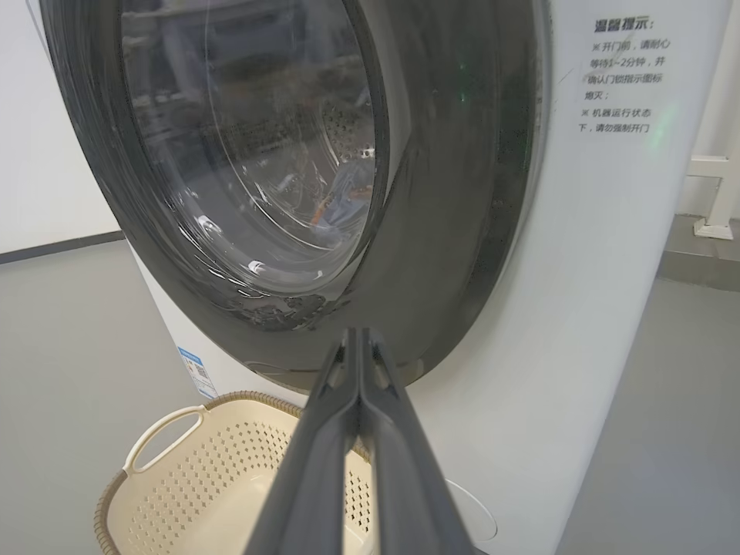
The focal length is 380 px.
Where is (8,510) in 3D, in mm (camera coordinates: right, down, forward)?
(-510, 330, 483)

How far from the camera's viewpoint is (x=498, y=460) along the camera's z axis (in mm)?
306

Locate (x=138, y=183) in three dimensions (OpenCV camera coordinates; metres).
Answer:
(-0.246, -0.100, 0.388)

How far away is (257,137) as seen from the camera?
0.412 meters

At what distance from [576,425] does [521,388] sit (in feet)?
0.125

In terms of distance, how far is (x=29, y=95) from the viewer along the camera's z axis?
3.904 feet

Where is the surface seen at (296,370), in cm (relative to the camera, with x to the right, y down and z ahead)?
(-6.7, 8.5, 34.2)

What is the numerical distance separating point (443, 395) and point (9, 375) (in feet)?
3.082

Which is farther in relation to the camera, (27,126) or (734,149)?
(27,126)

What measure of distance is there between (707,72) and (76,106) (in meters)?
0.468

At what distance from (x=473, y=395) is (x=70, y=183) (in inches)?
65.63

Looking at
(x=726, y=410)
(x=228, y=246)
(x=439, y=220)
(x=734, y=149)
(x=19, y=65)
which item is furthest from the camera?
(x=19, y=65)

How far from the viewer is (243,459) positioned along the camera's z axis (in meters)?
0.499

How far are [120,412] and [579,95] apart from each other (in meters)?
0.774

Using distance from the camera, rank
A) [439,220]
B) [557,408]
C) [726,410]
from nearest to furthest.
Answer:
[439,220]
[557,408]
[726,410]

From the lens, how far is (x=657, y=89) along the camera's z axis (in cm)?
15.2

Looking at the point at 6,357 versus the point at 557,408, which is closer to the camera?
the point at 557,408

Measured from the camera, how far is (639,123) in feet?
0.526

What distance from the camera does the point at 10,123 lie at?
3.952 feet

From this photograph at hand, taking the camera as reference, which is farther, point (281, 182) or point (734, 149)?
point (734, 149)

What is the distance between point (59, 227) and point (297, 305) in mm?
1564

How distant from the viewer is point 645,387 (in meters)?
0.622

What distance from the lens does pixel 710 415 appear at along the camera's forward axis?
566 millimetres
